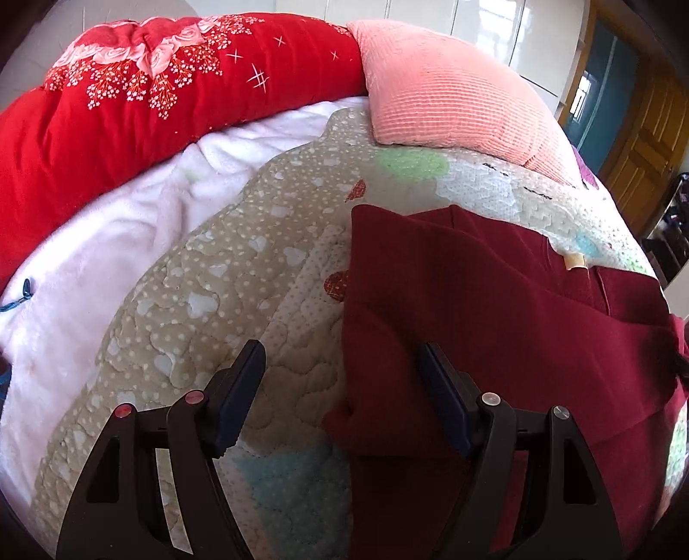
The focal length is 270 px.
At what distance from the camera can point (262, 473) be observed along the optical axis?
92 mm

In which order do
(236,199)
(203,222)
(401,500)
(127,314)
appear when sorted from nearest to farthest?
(401,500) → (127,314) → (203,222) → (236,199)

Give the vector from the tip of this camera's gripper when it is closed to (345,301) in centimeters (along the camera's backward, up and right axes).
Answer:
(-0.1, 2.5, 0.3)

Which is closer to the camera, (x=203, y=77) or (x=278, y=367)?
(x=278, y=367)

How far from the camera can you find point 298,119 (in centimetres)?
35.0

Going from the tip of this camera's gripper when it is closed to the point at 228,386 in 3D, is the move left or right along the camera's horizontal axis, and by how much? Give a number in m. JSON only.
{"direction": "left", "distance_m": 0.038}

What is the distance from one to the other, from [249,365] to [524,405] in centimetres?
13.3

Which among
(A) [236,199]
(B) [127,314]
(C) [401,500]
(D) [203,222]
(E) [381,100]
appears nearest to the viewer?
(C) [401,500]

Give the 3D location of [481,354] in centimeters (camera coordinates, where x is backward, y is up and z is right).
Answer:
(-11.7, -3.7, 7.1)

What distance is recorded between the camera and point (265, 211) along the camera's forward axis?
0.192 m

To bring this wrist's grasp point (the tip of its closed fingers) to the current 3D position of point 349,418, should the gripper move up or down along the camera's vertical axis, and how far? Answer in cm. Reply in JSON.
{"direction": "down", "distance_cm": 2.3}

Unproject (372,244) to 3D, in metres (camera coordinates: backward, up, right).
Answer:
(-0.151, 0.022, 0.018)

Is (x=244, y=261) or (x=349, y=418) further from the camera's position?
(x=244, y=261)

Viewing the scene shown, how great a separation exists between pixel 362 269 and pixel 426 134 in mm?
227

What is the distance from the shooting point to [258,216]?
0.187 metres

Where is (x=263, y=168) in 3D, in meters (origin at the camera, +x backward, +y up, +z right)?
(-0.228, 0.108, -0.073)

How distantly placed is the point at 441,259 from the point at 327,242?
0.078 metres

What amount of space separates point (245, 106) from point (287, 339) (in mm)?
298

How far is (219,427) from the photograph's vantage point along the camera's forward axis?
0.210 ft

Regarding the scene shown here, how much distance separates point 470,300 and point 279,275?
0.367 feet

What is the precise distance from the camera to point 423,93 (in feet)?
0.806

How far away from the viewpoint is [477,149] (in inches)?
12.28

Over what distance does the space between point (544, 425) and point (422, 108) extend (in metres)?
0.315

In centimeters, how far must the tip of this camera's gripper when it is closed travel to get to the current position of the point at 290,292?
4.7

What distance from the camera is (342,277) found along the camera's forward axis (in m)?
0.166

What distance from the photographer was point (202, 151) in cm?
25.0
